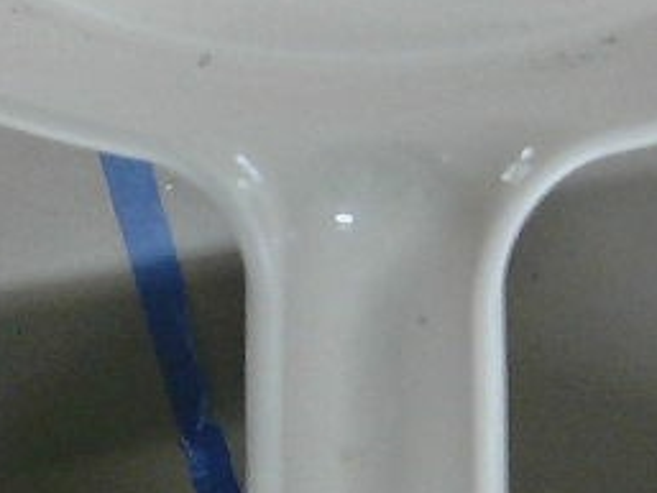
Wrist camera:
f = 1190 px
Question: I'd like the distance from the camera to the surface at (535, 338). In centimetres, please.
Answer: 24.6 cm.

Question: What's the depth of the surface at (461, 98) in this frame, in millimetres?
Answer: 194 mm.

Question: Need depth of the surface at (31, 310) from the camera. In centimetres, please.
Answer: 24.4 cm.

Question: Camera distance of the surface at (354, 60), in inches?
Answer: 7.9 in.

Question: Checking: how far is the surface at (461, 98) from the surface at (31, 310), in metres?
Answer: 0.104 m.

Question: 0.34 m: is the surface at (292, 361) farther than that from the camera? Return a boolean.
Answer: False

